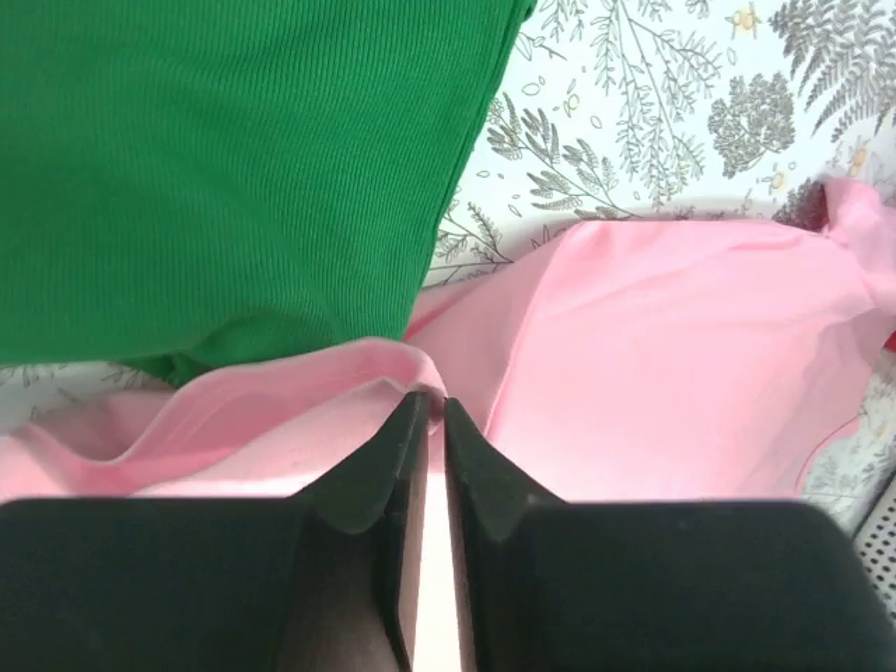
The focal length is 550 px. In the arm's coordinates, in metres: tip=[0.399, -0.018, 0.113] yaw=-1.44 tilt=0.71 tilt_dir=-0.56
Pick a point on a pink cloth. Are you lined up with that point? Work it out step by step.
Pink cloth: pixel (646, 360)
Going straight down, the gripper lands at: (417, 394)
Error right in the picture: about 0.190 m
Error up in the picture: about -0.055 m (measured parallel to the ground, though from here the point appears above the landing spot)
Picture right, in the arm's axes = (cos(yaw), sin(yaw)) = (cos(-1.44), sin(-1.44)) = (0.130, -0.991)
Picture up, in the arm's axes = (-sin(yaw), cos(yaw)) = (0.991, 0.130)
Move = error right * picture right + error up * picture up = 0.190 * (0.130, -0.991) + (-0.055) * (0.991, 0.130) = (-0.030, -0.195) m
New position = tip + move = (0.399, -0.018) + (-0.030, -0.195) = (0.369, -0.213) m
Distance to move = sqrt((-0.030)^2 + (-0.195)^2) = 0.197 m
Lined up (within 0.02 m)? 0.197 >= 0.02, so no
